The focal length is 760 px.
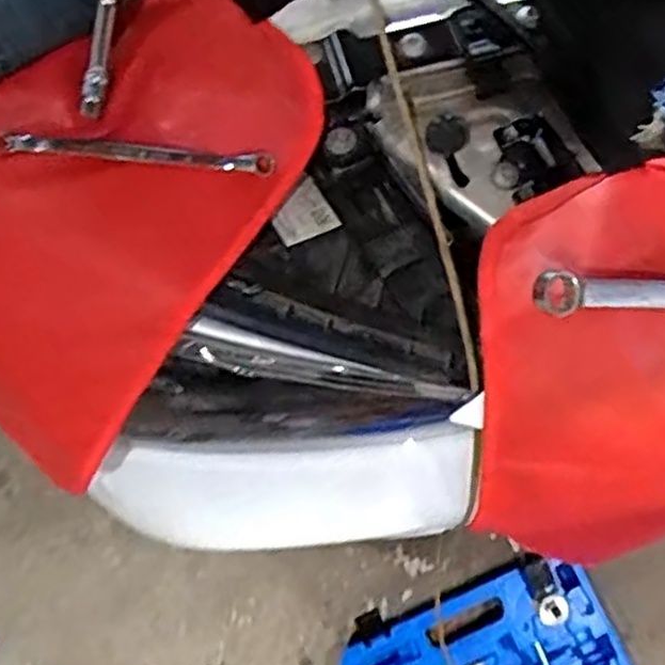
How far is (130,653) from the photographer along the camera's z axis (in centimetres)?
125.0

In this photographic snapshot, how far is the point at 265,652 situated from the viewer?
1.233 metres

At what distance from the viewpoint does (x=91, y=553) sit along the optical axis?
4.117ft

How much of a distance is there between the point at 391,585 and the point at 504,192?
35.95 inches

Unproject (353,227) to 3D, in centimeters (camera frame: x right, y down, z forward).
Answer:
(1.5, -7.5, 53.1)

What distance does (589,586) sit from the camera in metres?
1.227

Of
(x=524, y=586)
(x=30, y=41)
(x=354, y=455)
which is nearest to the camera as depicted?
(x=30, y=41)

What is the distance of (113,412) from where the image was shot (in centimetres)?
50.3

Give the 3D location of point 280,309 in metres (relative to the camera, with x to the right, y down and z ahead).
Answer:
(-0.033, -0.015, 0.475)

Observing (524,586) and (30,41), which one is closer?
(30,41)

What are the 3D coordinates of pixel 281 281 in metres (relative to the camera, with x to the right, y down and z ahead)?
(-0.034, -0.034, 0.496)

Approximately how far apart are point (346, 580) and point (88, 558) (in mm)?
420

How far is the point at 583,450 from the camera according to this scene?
50.5cm

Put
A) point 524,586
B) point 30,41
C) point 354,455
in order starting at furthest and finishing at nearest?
point 524,586 → point 354,455 → point 30,41

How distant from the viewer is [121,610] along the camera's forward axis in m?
1.259

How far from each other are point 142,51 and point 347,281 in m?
0.201

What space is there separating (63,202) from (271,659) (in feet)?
3.184

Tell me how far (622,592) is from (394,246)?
95.1 centimetres

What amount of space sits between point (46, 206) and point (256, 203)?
0.132 meters

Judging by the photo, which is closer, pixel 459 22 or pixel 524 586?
pixel 459 22

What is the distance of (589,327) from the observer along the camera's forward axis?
1.520ft

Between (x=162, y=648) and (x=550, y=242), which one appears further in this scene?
(x=162, y=648)

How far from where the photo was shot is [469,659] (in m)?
1.188
